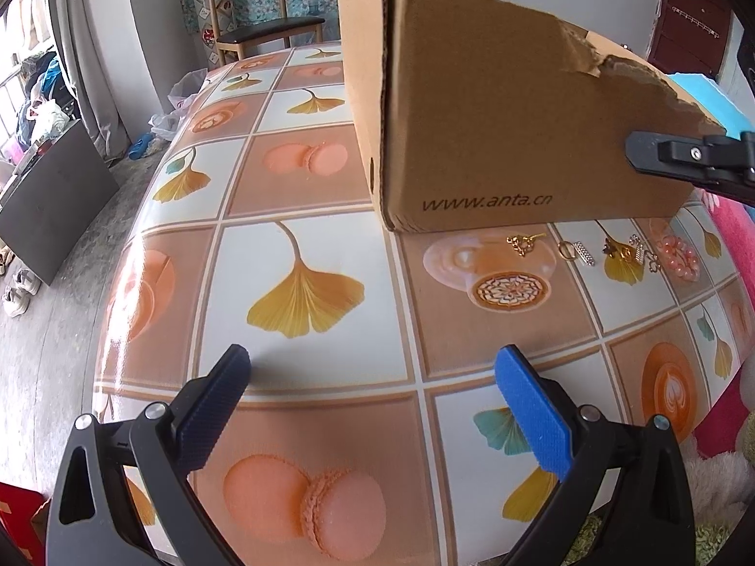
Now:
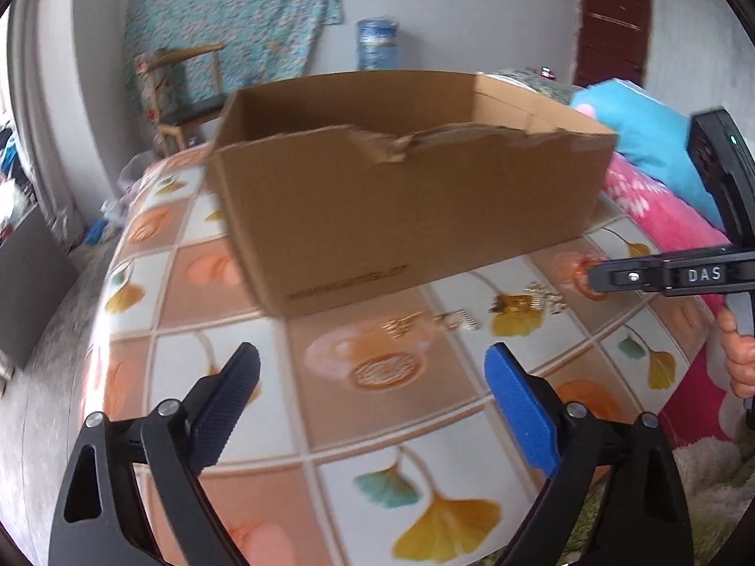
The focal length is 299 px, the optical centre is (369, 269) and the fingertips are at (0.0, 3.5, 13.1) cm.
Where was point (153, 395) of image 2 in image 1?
[212, 297]
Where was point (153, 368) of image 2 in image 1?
[216, 263]
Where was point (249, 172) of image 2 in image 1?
[435, 24]
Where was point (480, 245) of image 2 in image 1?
[609, 197]
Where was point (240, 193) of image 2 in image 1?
[415, 46]
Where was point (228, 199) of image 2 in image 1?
[396, 50]
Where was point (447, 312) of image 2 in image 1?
[568, 241]
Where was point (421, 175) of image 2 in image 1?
[601, 102]
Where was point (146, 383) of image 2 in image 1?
[205, 282]
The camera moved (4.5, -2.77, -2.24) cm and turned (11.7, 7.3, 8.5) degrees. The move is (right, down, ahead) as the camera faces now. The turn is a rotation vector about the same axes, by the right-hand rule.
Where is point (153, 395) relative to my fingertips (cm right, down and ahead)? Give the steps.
Same point in image 1: (212, 297)
Lens distortion: too large to triangulate
Estimated depth ≈ 13.7 cm
Right of the camera ≈ -13.3 cm
Down from the camera ≈ 7.8 cm
From the fingertips = (right, down, depth) − fingertips = (-13.3, 7.8, 13.7) − (0.0, 3.5, 13.1) = (-13.3, 4.3, 0.6) cm
Would the fingertips close on that exact spot? no
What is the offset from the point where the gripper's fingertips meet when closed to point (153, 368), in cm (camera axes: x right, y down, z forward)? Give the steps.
Same point in image 1: (216, 263)
Lens distortion: too large to triangulate
Estimated depth ≈ 15.0 cm
Right of the camera ≈ -14.0 cm
Down from the camera ≈ 6.5 cm
From the fingertips = (right, down, depth) − fingertips = (-14.0, 6.5, 15.0) − (0.0, 3.5, 13.1) = (-14.0, 3.0, 1.9) cm
Would the fingertips close on that exact spot? no
